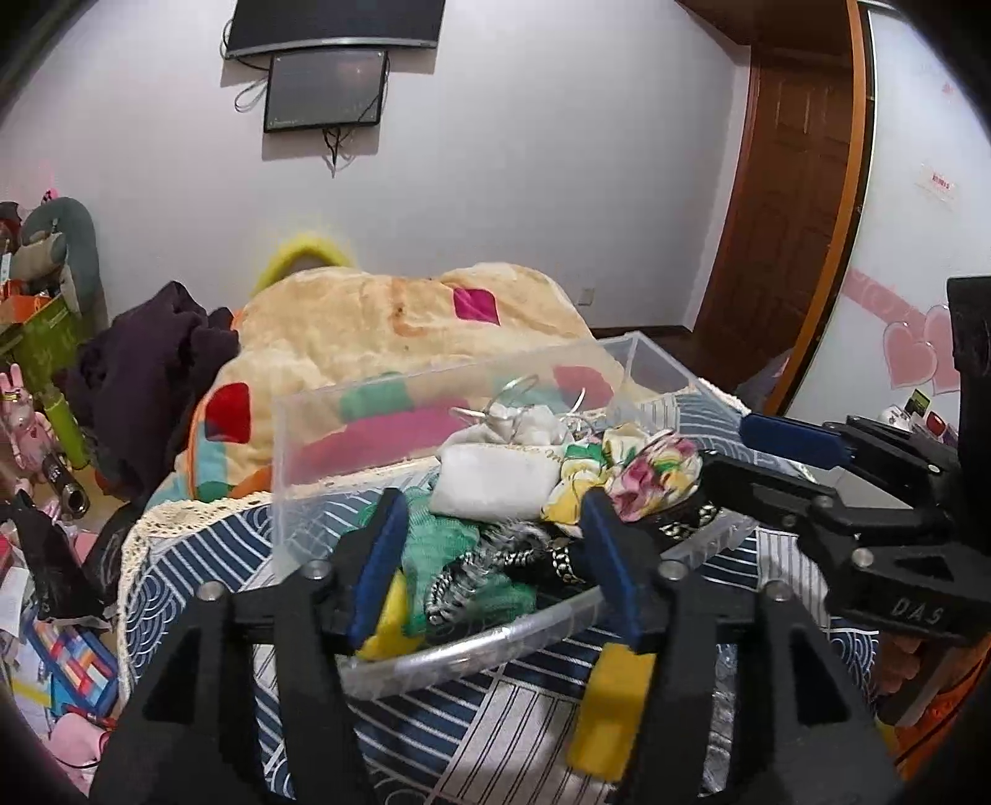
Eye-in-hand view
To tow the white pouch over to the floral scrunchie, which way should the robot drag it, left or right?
right

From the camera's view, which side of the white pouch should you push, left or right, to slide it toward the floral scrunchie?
left

